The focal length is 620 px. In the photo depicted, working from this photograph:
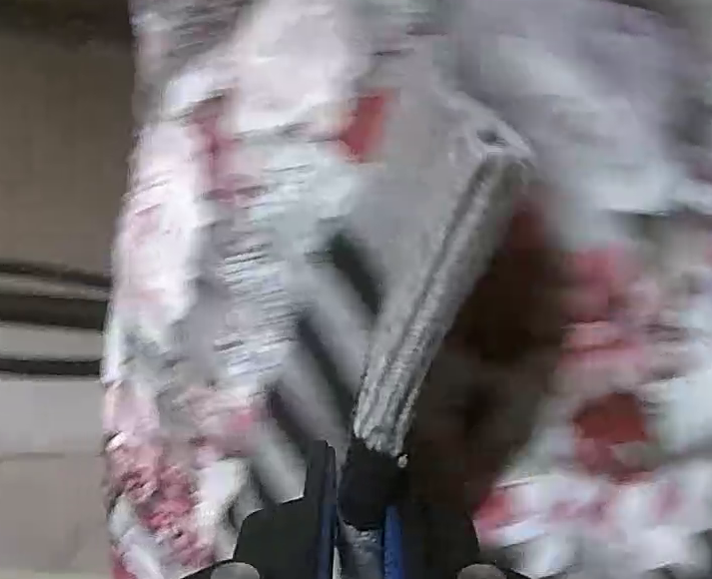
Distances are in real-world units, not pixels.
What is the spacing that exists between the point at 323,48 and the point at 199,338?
0.114 metres

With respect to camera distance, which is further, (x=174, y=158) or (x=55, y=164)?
(x=55, y=164)

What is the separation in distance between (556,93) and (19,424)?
2.706 feet

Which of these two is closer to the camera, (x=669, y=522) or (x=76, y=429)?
(x=669, y=522)

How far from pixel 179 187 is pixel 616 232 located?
19.1cm

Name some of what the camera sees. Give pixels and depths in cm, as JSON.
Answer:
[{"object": "grey cuff", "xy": [444, 285], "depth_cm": 10.2}]

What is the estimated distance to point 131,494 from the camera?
0.940 ft

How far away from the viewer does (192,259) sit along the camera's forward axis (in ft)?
0.768

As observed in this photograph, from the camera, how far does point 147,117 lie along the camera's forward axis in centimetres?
29.2

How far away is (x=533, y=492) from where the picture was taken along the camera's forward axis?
125 millimetres

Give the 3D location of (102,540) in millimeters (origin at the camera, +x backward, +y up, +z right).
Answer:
(-823, -380, -386)

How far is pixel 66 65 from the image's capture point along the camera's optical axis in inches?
25.52

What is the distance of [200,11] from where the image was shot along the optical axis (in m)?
0.233

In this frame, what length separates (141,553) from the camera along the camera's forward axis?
28.3 centimetres

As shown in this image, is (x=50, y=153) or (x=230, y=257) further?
(x=50, y=153)

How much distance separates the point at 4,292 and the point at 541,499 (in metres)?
0.518

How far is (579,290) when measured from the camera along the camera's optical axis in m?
0.113

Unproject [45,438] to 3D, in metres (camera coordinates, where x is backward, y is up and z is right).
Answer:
(-0.752, -0.203, -0.427)
